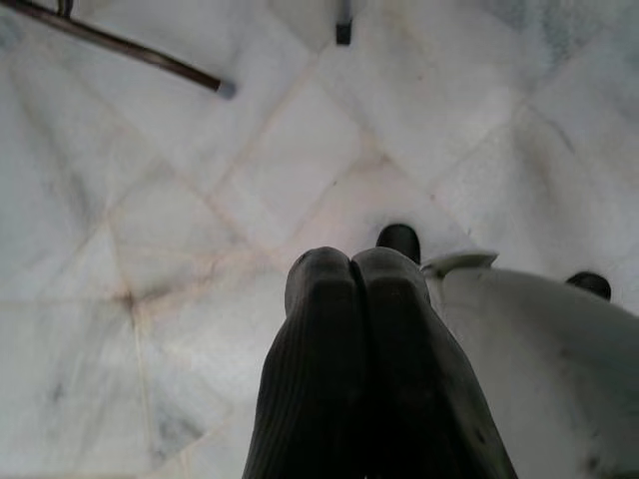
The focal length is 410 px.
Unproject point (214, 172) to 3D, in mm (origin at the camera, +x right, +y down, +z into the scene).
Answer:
(-181, -111, 652)

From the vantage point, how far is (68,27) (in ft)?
1.669

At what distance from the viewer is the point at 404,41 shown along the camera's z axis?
0.610 metres

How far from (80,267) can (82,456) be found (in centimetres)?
33.9

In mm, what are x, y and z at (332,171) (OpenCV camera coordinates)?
(11, -109, 634)

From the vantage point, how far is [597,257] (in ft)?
2.009

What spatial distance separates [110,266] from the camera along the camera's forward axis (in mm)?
682

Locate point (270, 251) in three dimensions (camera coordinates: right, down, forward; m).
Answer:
(-0.090, 0.019, 0.654)

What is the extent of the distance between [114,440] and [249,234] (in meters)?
0.442

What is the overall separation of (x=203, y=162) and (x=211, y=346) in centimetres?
30.7

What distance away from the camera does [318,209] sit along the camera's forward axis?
2.101 feet

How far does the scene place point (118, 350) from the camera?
69.3 centimetres

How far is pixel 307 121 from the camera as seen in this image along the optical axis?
2.071ft

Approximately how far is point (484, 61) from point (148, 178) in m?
0.561

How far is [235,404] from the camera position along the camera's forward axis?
0.678 metres

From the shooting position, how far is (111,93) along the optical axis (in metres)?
0.654

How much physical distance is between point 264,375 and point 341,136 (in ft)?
1.949

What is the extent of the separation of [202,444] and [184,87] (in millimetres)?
599
